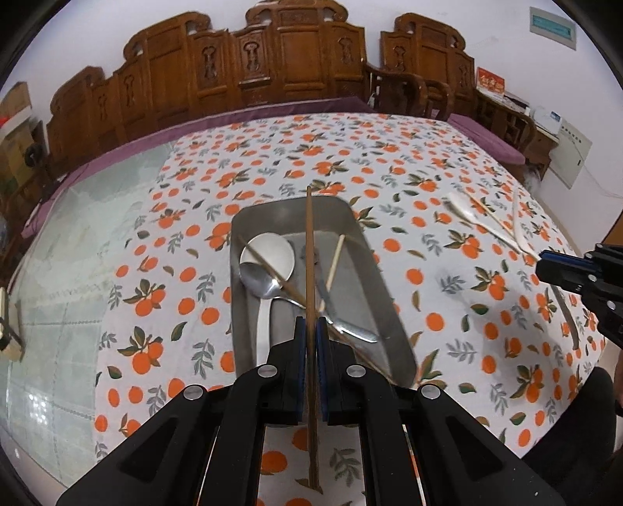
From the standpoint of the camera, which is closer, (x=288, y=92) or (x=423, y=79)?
(x=423, y=79)

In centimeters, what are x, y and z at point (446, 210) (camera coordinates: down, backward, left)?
(-8.4, -32.0, -20.9)

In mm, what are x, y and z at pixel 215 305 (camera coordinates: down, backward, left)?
(42, -231, 99)

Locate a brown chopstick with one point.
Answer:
(310, 253)

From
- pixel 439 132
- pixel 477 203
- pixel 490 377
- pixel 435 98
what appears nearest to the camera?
pixel 490 377

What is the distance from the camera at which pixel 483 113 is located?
39.28 inches

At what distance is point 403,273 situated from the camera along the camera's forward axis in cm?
25.2

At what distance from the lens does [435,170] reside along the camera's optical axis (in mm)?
394

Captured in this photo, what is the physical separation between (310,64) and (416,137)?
0.853 m

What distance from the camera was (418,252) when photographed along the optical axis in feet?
0.888

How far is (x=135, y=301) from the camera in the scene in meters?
0.229

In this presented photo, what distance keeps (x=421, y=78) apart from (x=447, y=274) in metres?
0.772

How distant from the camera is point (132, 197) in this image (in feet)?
1.203

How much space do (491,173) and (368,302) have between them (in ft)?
1.596

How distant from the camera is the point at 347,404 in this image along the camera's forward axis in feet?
0.221

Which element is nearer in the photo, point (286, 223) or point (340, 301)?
point (340, 301)

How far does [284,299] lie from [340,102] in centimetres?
113.2

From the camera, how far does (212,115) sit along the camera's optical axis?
3.118 feet

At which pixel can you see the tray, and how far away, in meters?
(389,311), 0.180 meters
